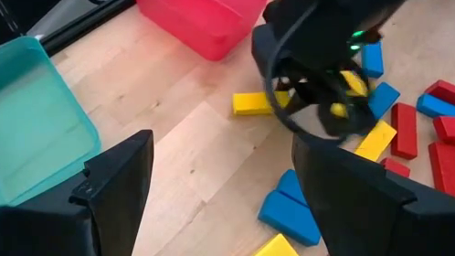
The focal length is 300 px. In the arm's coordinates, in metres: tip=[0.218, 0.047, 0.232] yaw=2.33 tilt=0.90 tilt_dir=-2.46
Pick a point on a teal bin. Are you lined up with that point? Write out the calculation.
Teal bin: at (9, 126)
Spot straight below the gripper: (183, 231)
Error right in the picture ≈ -0.220 m
Error up in the picture ≈ 0.119 m
Picture right, in the arm's axes = (cos(yaw), sin(yaw)) = (cos(2.33), sin(2.33)) = (-0.688, 0.725)
Picture up, in the arm's axes = (-sin(yaw), cos(yaw)) = (-0.725, -0.688)
Move = error right × picture right + error up × picture up = -0.220 × (-0.688, 0.725) + 0.119 × (-0.725, -0.688) = (0.065, -0.241) m
Target = tip + move = (0.218, 0.047) + (0.065, -0.241) = (0.283, -0.194) m
Distance to move = √(0.065² + (-0.241)²) = 0.250 m
Lined up (within 0.02 m)? 0.250 ≥ 0.02, so no
